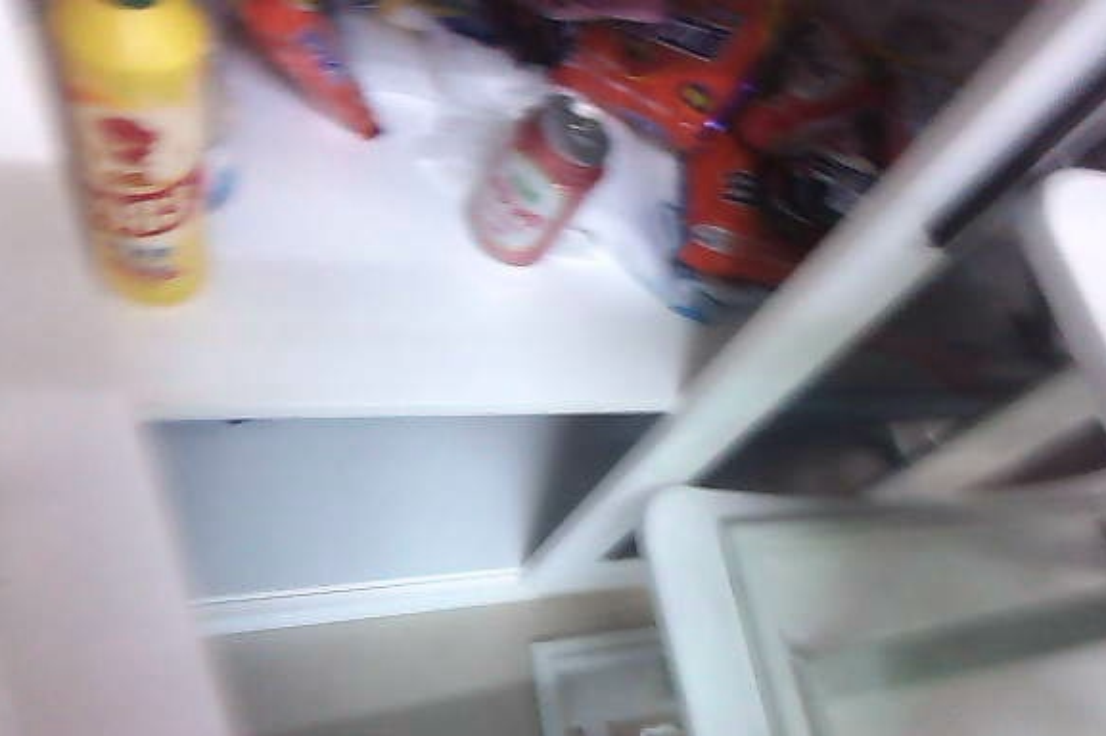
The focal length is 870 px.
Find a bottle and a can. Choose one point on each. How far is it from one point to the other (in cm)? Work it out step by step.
Bottle: pixel (131, 56), depth ≈ 37.2 cm
Can: pixel (545, 173), depth ≈ 55.6 cm
Difference in the image plane ≈ 16.9 cm
Depth difference = 55.6 − 37.2 = 18.4 cm
Straight-line distance = √(difference in the image plane² + depth difference²) = √(16.9² + 18.4²) = 25.0 cm
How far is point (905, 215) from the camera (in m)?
0.446
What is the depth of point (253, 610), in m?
0.888
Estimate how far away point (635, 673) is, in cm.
104.7
